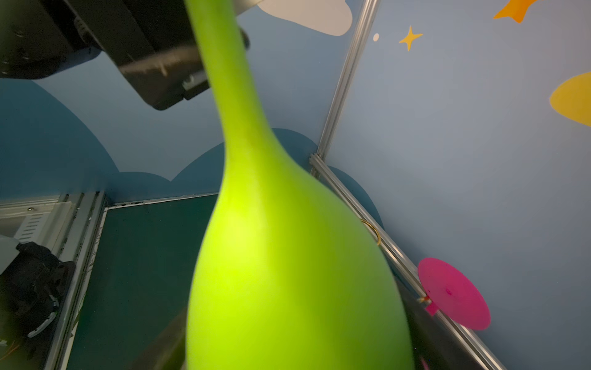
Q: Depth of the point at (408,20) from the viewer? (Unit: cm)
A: 54.7cm
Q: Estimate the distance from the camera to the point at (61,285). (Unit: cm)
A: 40.2cm
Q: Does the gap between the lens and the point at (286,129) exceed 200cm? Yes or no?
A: no
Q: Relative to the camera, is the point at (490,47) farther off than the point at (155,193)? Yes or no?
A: no
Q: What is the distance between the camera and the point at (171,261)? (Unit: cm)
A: 50.1cm
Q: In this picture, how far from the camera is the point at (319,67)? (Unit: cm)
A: 68.7cm
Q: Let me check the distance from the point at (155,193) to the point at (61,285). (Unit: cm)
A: 31.0cm
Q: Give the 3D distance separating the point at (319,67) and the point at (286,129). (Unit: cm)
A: 22.4cm
